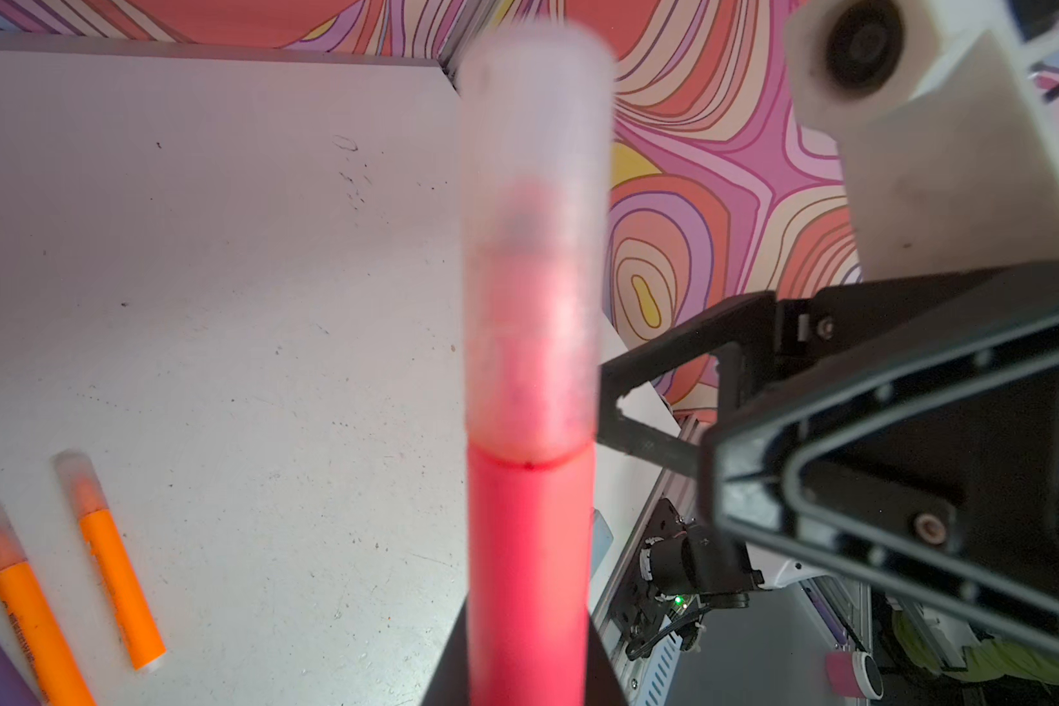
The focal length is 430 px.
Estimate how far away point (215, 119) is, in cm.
43.7
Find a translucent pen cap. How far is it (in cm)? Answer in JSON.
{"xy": [6, 545], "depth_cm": 24.9}
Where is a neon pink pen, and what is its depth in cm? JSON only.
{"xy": [552, 137], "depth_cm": 3.7}
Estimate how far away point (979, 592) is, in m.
0.077
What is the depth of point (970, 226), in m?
0.103
